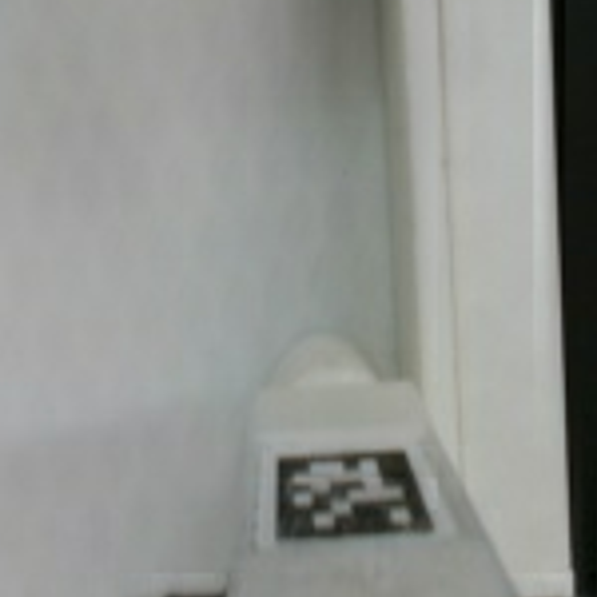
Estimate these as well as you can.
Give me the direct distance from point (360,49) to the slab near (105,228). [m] 0.062 m
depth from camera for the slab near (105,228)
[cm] 14.3 cm
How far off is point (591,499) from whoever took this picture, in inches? 6.0 in
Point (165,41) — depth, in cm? 14.1 cm
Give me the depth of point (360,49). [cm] 14.3 cm
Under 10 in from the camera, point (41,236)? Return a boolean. True
